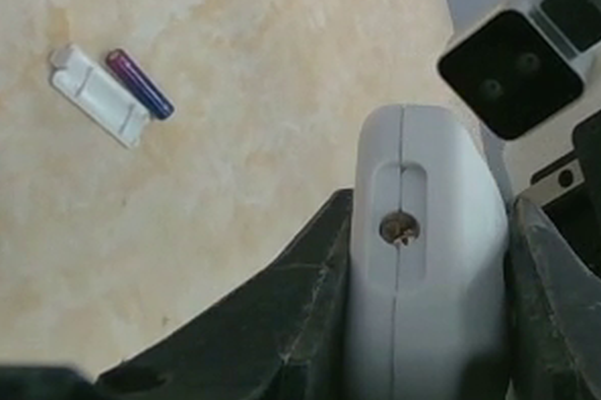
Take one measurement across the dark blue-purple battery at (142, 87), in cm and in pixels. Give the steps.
True size: about 4.5 cm
Opposite edges: (110, 52), (170, 116)
Size in pixels = sqrt((170 - 110)^2 + (116 - 52)^2) = 88 px
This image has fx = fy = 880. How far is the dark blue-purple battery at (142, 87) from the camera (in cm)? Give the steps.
Distance = focal length * true size / size in pixels = 880 * 4.5 / 88 = 45.0 cm
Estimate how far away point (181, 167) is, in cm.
46.8
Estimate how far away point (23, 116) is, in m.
0.386
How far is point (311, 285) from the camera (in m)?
0.101
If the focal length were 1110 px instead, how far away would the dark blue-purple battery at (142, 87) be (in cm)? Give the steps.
Distance = focal length * true size / size in pixels = 1110 * 4.5 / 88 = 56.8 cm
